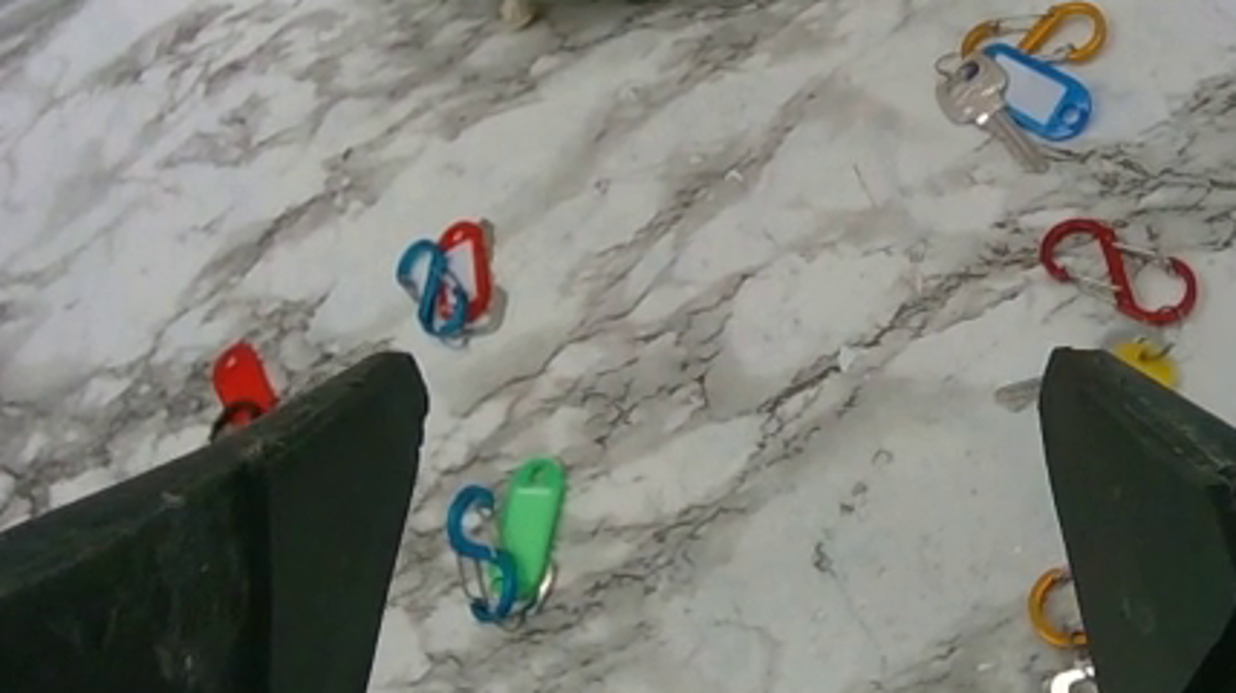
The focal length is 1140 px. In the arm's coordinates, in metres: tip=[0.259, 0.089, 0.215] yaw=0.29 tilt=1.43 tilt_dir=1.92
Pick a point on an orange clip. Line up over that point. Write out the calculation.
Orange clip: at (1038, 604)
Spot straight below the gripper: (1045, 650)
Offset right in the picture ≈ 0.001 m
Offset up in the picture ≈ 0.012 m
Picture right, in the arm's axes = (cos(yaw), sin(yaw)) = (cos(0.29), sin(0.29)) = (0.958, 0.286)
Picture up, in the arm's axes = (-sin(yaw), cos(yaw)) = (-0.286, 0.958)
Move = offset right × picture right + offset up × picture up = 0.001 × (0.958, 0.286) + 0.012 × (-0.286, 0.958) = (-0.002, 0.012) m
New position = tip + move = (0.259, 0.089) + (-0.002, 0.012) = (0.257, 0.101) m
Distance to move = √((-0.002)² + 0.012²) = 0.012 m
Lined up to begin with (within 0.02 m)? 0.012 < 0.02, so yes
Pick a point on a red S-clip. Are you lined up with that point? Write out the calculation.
Red S-clip: at (1069, 229)
Spot straight below the gripper: (1045, 650)
Offset right in the picture ≈ 0.025 m
Offset up in the picture ≈ 0.126 m
Picture right, in the arm's axes = (cos(yaw), sin(yaw)) = (cos(0.29), sin(0.29)) = (0.958, 0.286)
Picture up, in the arm's axes = (-sin(yaw), cos(yaw)) = (-0.286, 0.958)
Move = offset right × picture right + offset up × picture up = 0.025 × (0.958, 0.286) + 0.126 × (-0.286, 0.958) = (-0.012, 0.128) m
New position = tip + move = (0.259, 0.089) + (-0.012, 0.128) = (0.247, 0.217) m
Distance to move = √((-0.012)² + 0.128²) = 0.129 m
Lined up (within 0.02 m)? 0.129 ≥ 0.02, so no
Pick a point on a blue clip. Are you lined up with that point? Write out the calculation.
Blue clip: at (472, 500)
Spot straight below the gripper: (1045, 650)
Offset right in the picture ≈ -0.194 m
Offset up in the picture ≈ 0.066 m
Picture right, in the arm's axes = (cos(yaw), sin(yaw)) = (cos(0.29), sin(0.29)) = (0.958, 0.286)
Picture up, in the arm's axes = (-sin(yaw), cos(yaw)) = (-0.286, 0.958)
Move = offset right × picture right + offset up × picture up = -0.194 × (0.958, 0.286) + 0.066 × (-0.286, 0.958) = (-0.205, 0.008) m
New position = tip + move = (0.259, 0.089) + (-0.205, 0.008) = (0.054, 0.097) m
Distance to move = √((-0.205)² + 0.008²) = 0.205 m
Lined up (within 0.02 m)? 0.205 ≥ 0.02, so no
